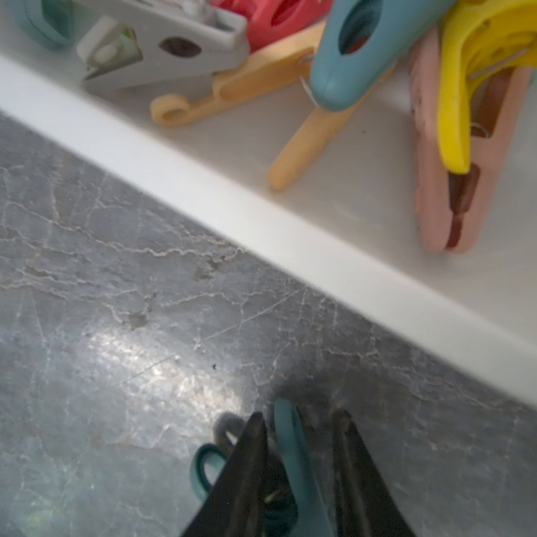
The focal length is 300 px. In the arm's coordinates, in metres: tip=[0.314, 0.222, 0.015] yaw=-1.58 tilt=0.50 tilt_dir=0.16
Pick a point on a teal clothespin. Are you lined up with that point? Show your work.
Teal clothespin: at (290, 446)
Going straight down, the gripper lands at: (294, 433)
Offset right in the picture ≈ -0.001 m
Offset up in the picture ≈ -0.002 m
Picture right, in the arm's axes = (cos(yaw), sin(yaw)) = (cos(-1.58), sin(-1.58)) = (-0.009, -1.000)
Picture up, in the arm's axes = (-sin(yaw), cos(yaw)) = (1.000, -0.009)
Move = offset right × picture right + offset up × picture up = -0.001 × (-0.009, -1.000) + (-0.002) × (1.000, -0.009) = (-0.002, 0.001) m
Goal = tip + move = (0.314, 0.222) + (-0.002, 0.001) = (0.312, 0.223) m
Distance to move = √((-0.002)² + 0.001²) = 0.002 m
Lined up (within 0.02 m)? 0.002 < 0.02, so yes
